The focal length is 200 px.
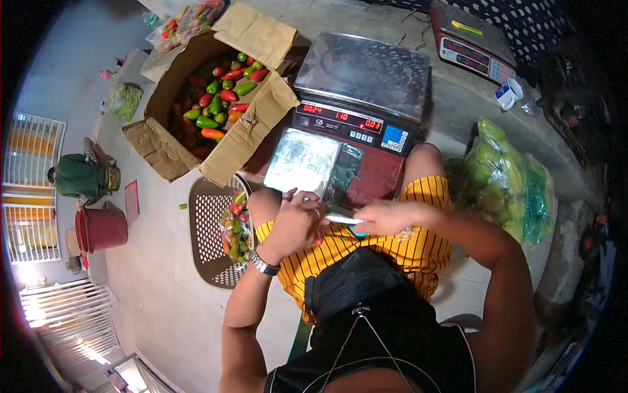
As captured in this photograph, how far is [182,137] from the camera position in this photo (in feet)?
1.86

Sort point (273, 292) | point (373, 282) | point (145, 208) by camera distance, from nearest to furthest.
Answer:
1. point (373, 282)
2. point (273, 292)
3. point (145, 208)

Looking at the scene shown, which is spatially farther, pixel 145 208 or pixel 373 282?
pixel 145 208

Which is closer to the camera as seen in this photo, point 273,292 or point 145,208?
point 273,292

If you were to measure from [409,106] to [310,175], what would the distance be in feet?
1.08

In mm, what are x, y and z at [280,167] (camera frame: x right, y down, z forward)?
(-94, -82, 587)

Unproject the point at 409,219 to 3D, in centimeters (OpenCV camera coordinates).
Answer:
(17.1, 4.3, 32.9)

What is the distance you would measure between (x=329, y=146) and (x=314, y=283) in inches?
14.50

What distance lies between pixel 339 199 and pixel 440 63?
598 mm

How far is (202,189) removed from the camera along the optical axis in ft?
2.49

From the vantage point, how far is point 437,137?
887 millimetres

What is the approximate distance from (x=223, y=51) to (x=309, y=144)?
0.48m

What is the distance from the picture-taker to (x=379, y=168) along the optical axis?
0.55 m

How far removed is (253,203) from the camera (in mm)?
572

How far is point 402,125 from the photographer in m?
0.45

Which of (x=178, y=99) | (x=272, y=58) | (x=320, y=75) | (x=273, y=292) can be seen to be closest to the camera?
(x=272, y=58)

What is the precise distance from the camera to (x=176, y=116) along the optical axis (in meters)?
0.55

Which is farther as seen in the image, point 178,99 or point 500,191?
point 178,99

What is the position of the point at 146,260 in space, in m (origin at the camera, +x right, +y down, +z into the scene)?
(-1.320, 0.521, 1.138)

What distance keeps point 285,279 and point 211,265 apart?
457 mm

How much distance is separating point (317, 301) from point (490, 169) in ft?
2.14

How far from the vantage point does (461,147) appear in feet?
2.78

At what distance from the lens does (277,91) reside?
45.7cm
